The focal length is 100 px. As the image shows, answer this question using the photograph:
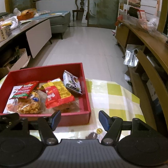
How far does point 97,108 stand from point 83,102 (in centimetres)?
4.4

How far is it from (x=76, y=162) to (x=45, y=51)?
48.43 inches

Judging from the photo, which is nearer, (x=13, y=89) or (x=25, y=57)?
(x=13, y=89)

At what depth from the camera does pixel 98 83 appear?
356mm

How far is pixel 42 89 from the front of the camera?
0.798 feet

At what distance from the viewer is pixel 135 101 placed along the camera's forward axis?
1.107 feet

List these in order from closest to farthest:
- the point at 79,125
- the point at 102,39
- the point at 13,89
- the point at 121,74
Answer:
1. the point at 79,125
2. the point at 13,89
3. the point at 121,74
4. the point at 102,39

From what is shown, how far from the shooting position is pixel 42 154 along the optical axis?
3.9cm

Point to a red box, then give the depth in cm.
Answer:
(73, 116), 19.8 cm

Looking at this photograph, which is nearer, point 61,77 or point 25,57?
point 61,77

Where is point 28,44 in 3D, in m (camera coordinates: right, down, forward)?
(-0.456, -0.346, 0.668)

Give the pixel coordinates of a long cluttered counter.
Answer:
[1,42]

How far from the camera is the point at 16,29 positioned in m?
0.657

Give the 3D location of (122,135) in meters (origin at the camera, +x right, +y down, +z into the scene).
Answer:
(0.105, 0.135, 0.216)

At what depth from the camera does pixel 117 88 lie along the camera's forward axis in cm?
34.3

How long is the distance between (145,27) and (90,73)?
66.5cm

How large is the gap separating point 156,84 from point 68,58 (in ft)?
2.699

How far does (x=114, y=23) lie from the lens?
6.285 ft

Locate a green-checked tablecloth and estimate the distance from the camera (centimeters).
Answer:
(112, 98), 30.8 centimeters

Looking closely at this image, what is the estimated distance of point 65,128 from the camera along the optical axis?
0.233m
